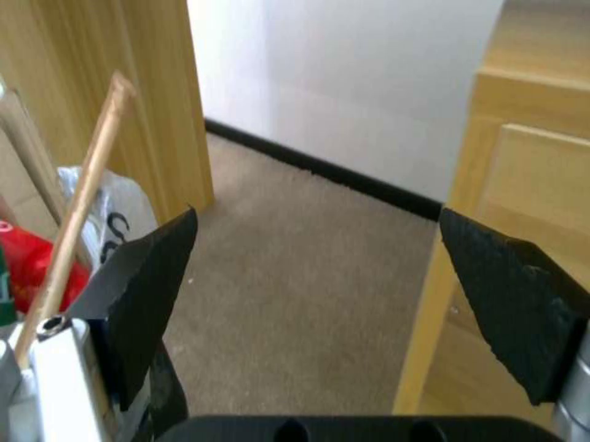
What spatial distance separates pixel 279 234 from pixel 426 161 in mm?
478

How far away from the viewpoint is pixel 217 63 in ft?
3.97

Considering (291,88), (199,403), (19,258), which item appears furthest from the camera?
(291,88)

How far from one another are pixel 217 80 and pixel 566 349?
1.32 metres

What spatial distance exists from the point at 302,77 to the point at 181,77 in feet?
1.29

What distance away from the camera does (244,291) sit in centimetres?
81.8

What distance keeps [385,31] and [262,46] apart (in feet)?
1.47

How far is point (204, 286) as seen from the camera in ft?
2.72

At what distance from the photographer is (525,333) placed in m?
0.08

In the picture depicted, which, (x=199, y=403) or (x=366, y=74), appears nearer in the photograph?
(x=199, y=403)

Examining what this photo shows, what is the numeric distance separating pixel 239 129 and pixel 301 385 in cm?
88.3

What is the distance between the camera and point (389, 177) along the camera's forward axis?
0.98m

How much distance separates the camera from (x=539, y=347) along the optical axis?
77 millimetres

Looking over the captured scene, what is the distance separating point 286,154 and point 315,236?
34.3cm

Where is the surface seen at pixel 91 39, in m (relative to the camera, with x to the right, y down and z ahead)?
(-0.424, -0.283, 0.611)

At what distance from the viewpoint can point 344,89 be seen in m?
0.94

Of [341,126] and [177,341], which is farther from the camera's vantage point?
[341,126]

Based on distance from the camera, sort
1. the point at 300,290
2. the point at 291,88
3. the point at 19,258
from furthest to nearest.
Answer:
1. the point at 291,88
2. the point at 300,290
3. the point at 19,258

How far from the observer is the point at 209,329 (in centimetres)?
74.5

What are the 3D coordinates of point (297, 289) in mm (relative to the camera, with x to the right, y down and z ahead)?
(2, 141, 824)

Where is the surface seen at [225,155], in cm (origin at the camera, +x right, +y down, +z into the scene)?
(-29.9, -21.1, 126.8)

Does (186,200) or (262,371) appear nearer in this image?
(262,371)

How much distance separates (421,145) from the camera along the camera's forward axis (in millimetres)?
879
